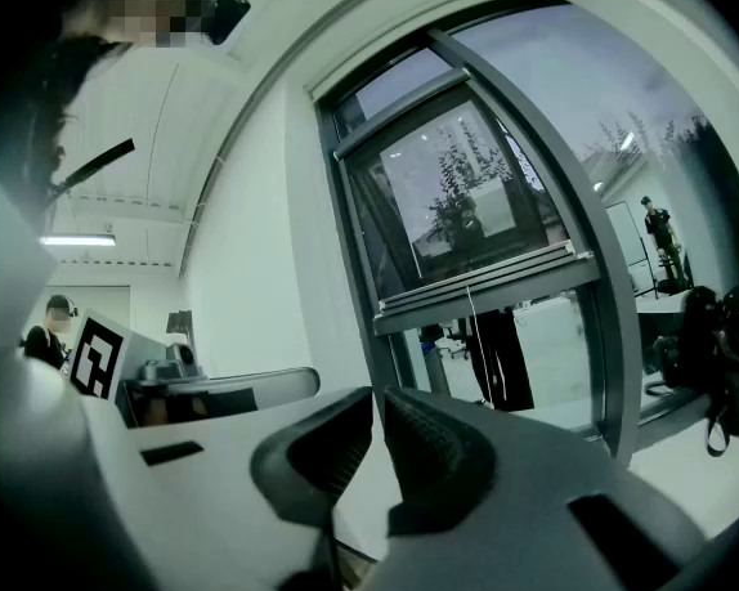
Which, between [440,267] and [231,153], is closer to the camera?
[440,267]

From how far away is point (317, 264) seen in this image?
61.7 centimetres

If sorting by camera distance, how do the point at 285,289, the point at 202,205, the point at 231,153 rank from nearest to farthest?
the point at 285,289 < the point at 231,153 < the point at 202,205

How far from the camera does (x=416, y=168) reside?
2.071ft

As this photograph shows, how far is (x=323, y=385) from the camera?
516 millimetres

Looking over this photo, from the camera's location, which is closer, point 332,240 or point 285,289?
point 285,289

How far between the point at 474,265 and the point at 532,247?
0.175 metres

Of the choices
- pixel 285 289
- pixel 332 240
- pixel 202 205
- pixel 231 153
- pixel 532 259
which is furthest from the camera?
pixel 202 205

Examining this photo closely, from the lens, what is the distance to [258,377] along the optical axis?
0.333 feet

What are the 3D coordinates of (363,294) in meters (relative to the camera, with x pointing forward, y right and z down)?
(0.710, -0.021, -0.005)

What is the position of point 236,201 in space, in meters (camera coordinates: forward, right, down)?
(0.900, -0.746, -0.519)

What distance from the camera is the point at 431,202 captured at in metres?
0.607

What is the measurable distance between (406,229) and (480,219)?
253 mm

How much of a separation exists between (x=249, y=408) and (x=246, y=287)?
0.813m

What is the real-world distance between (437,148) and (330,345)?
77.4 centimetres

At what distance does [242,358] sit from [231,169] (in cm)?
127.5

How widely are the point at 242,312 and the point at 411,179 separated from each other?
899 millimetres

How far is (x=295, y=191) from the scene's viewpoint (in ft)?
2.017

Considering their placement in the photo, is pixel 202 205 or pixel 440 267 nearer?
pixel 440 267

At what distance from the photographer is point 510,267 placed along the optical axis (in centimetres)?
45.3

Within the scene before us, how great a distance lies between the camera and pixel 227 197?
1.039 m

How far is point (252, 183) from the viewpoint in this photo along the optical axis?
2.509 feet

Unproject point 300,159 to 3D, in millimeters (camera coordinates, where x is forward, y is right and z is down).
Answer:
(675, -286, -558)
